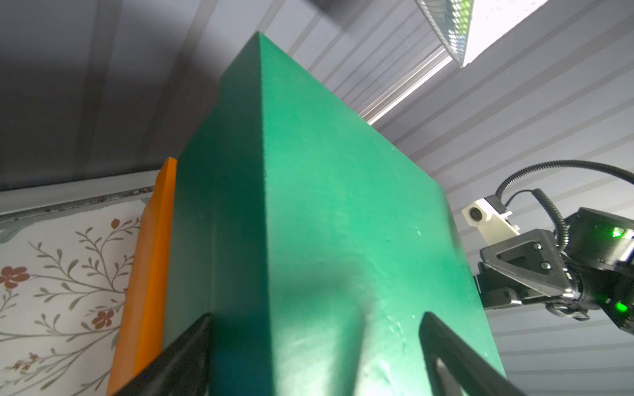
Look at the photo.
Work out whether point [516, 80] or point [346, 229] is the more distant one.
Between point [516, 80] and point [346, 229], the greater distance from the camera belongs to point [516, 80].
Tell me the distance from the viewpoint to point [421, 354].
The distance between the lens and point [421, 354] is 115 millimetres.
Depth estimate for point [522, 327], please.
The picture puts point [522, 327] at a depth of 581 millimetres.
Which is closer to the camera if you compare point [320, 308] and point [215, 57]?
Between point [215, 57] and point [320, 308], the nearer to the camera turns out to be point [320, 308].
